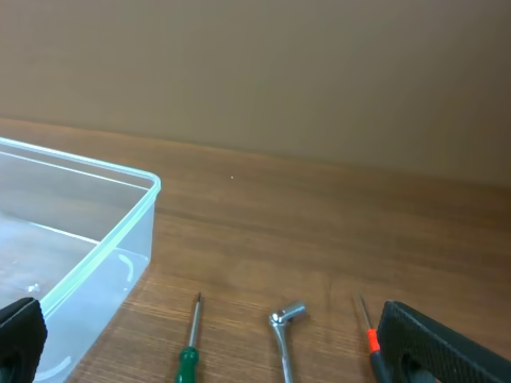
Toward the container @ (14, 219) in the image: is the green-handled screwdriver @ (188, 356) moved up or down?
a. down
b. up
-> b.
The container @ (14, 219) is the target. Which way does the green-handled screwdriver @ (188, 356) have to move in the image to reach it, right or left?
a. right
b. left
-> b.
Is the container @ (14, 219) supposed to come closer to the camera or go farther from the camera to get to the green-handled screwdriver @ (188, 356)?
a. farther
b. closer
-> b.
